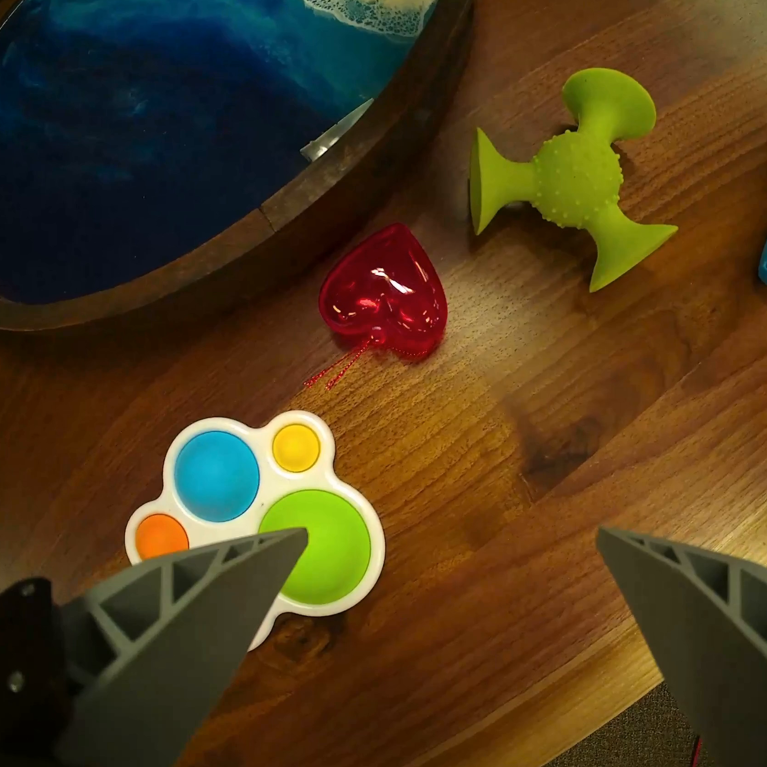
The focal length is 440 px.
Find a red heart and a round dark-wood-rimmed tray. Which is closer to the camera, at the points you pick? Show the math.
Red heart: at (384, 297), depth ≈ 21.4 cm
Round dark-wood-rimmed tray: at (331, 197), depth ≈ 19.3 cm
Comparison: 19.3 < 21.4
Answer: round dark-wood-rimmed tray
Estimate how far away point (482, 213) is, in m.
0.21
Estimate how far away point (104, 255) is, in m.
0.22
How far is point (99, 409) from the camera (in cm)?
23.3
